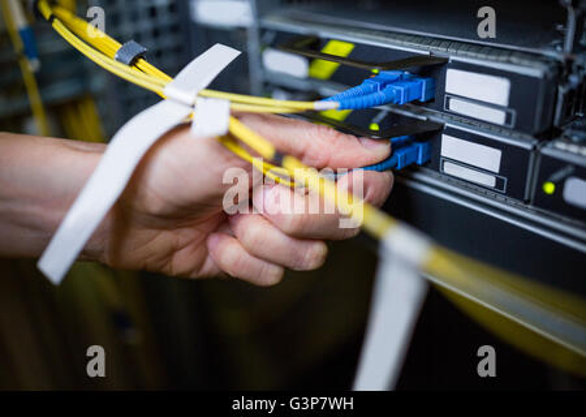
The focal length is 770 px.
What's the distance between the white cable tie seen at column 129, row 159 and the blue fiber optic connector seen at column 386, row 91? Report lengths in centimetres. Leave out the unit. -> 13.1
Estimate the distance between the camera and the blue fiber optic connector seen at column 386, row 91. Report lengths in centimetres. Leave out the unit. -> 38.8
Can you tell me whether the spot at pixel column 154, row 25 or the spot at pixel column 513, row 209 is closer to the camera? -> spot at pixel column 513, row 209
Estimate the camera's range to the white cable tie seen at column 129, row 159. Report lengths in centimetres. Leave out the unit. -> 36.8
Checking: how far is the spot at pixel column 551, row 167 from the spot at pixel column 585, row 283? Report lengths in centimetres. Leave out the unit. -> 5.9
Please report the distance between the lens and the spot at pixel column 585, row 283. Report lengths in centimetres. Leave out the unit. -> 37.4
